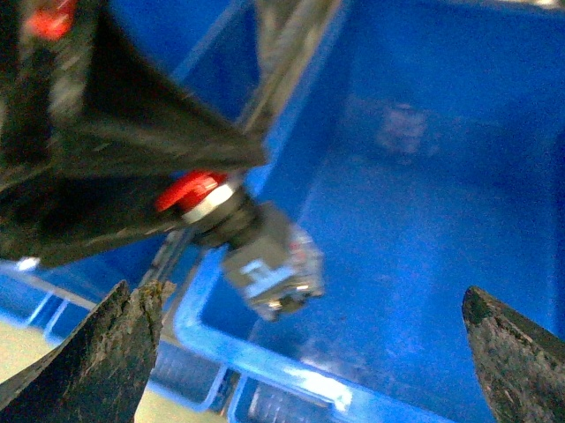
1. Does this frame include the box? Answer yes or no.
Yes.
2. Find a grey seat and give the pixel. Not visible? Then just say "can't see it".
can't see it
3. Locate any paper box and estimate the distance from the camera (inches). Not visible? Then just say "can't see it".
can't see it
